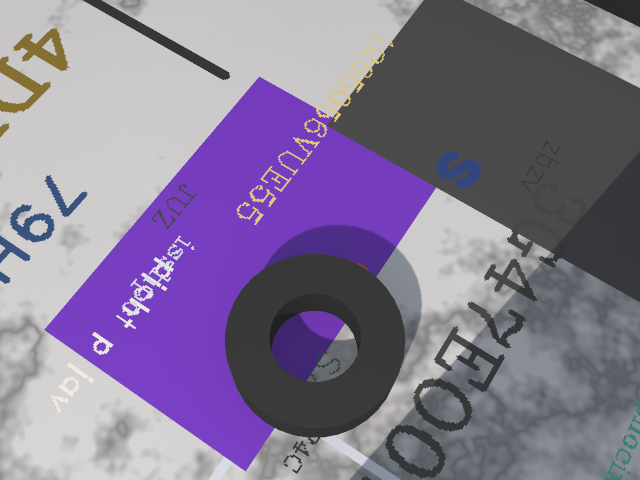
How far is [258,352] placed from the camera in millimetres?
254

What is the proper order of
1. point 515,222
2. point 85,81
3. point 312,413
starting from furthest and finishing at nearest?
1. point 85,81
2. point 515,222
3. point 312,413

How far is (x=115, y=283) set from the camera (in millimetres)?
284

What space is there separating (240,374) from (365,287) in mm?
54

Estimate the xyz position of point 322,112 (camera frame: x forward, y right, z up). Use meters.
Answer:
(0.318, 0.001, 0.055)

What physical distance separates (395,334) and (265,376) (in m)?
0.047

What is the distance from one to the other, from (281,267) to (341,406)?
0.179 feet

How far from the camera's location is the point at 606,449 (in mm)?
261

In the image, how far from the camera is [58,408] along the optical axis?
264 mm

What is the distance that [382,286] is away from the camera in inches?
10.42

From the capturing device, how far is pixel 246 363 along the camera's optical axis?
0.827 feet

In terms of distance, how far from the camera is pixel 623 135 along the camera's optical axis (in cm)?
31.6

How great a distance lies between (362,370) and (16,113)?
0.610ft

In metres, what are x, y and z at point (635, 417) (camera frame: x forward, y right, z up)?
(0.266, 0.114, -0.064)

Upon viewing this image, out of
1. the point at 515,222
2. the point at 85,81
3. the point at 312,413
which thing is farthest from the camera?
the point at 85,81

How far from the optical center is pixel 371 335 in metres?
0.257

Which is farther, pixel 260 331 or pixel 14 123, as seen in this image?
pixel 14 123

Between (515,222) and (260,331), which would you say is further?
(515,222)

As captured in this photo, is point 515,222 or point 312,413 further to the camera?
point 515,222

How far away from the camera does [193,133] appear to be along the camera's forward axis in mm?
312

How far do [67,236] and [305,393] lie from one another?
0.117m

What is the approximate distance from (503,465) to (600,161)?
13.5 centimetres

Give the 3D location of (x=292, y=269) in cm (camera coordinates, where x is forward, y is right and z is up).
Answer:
(26.7, -1.0, -1.1)
